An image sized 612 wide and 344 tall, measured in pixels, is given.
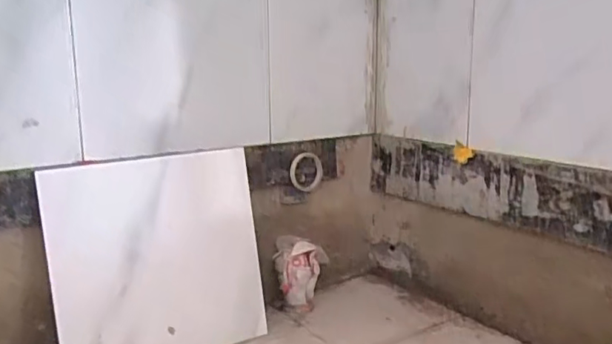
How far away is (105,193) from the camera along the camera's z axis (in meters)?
1.056

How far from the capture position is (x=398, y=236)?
55.44 inches

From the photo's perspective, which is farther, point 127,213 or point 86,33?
point 86,33

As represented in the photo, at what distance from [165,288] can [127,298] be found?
0.257 feet

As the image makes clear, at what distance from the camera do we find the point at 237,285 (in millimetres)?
1231

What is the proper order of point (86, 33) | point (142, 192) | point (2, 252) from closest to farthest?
point (2, 252) < point (142, 192) < point (86, 33)

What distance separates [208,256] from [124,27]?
2.689ft

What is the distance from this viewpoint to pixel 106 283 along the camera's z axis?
3.631 ft

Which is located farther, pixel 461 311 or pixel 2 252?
pixel 461 311

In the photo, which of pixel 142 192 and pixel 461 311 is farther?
pixel 461 311

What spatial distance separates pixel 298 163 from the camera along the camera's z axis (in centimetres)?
127.8

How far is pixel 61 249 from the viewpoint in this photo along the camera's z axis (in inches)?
41.02

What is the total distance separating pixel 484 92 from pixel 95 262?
0.854 meters

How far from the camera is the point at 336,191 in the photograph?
1.378 metres

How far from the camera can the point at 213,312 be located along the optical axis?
120.7 cm

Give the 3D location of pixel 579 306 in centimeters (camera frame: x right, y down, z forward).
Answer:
(49.9, 24.5, 102.6)

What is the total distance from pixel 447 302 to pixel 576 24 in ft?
2.105

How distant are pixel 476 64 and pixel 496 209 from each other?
0.298m

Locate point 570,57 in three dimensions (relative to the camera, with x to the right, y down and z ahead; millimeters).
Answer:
(548, -238, 1168)

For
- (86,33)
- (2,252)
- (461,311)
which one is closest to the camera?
(2,252)

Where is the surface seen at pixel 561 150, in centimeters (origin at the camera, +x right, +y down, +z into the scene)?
(64.5, -5.5, 142.2)

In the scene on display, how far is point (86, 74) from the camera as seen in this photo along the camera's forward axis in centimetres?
191.1

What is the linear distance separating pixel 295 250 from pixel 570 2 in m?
0.734
